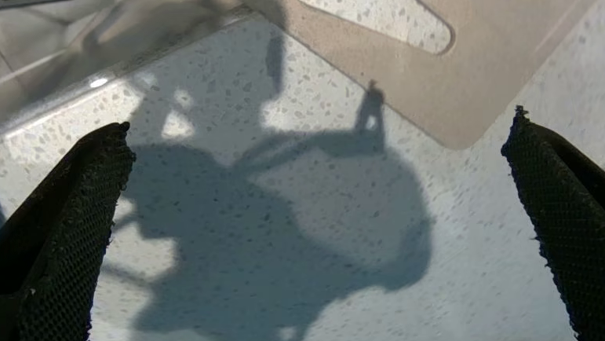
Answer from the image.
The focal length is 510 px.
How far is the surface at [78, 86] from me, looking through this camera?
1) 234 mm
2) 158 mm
1) 234 mm
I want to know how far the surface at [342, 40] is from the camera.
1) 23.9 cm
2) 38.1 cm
1) 23.9 cm
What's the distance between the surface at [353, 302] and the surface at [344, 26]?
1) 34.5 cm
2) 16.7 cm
2) 16.7 cm
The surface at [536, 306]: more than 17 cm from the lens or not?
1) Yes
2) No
1) Yes
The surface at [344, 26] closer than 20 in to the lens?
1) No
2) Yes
2) Yes
